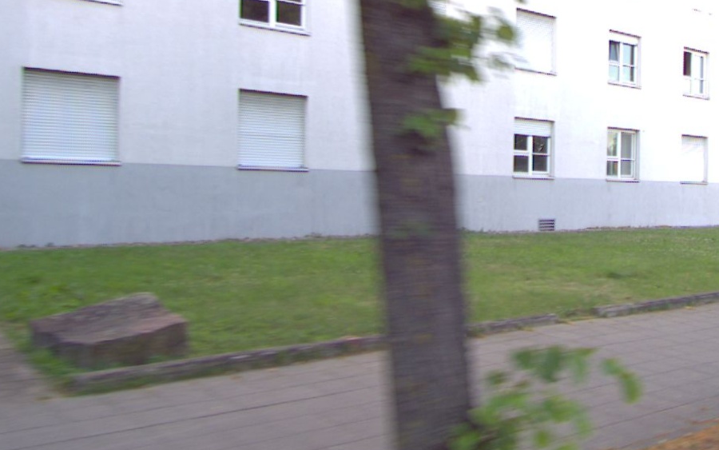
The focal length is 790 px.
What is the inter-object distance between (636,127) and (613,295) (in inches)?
594

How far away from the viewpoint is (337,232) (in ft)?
55.6

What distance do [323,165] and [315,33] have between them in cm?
259

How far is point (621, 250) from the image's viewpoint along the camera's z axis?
14218 mm

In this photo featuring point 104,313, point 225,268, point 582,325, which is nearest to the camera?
point 104,313

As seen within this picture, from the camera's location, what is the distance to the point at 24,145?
13747mm

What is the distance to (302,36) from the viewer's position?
53.5 ft

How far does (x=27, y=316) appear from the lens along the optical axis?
778cm

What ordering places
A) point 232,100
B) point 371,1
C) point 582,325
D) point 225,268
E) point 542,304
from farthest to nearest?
point 232,100, point 225,268, point 542,304, point 582,325, point 371,1

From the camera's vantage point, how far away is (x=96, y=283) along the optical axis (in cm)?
946

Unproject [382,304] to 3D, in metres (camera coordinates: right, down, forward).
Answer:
(0.26, 0.79, 8.28)

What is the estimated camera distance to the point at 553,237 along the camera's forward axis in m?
17.2

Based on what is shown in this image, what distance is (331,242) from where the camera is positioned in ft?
47.7

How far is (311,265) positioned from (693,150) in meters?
17.5

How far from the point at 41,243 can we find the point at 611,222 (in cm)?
1493

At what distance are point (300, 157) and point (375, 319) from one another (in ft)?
31.2

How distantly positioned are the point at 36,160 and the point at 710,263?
11085 millimetres

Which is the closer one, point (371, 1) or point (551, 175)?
point (371, 1)

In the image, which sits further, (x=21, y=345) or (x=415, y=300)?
(x=415, y=300)

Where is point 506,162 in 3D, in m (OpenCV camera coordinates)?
(3.73, -1.51, 19.66)

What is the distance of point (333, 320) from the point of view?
290 inches

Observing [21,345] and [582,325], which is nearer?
[21,345]

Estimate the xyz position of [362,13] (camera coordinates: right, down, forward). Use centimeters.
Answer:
(1, -66, 259)
